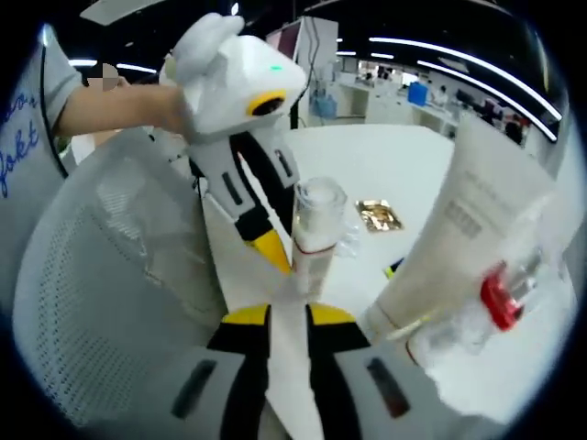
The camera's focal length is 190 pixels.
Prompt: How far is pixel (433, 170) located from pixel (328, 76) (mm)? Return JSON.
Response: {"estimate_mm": 3736}

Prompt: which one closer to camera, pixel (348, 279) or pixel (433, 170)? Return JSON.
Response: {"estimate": "pixel (348, 279)"}

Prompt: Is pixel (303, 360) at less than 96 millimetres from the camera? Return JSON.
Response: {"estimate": false}

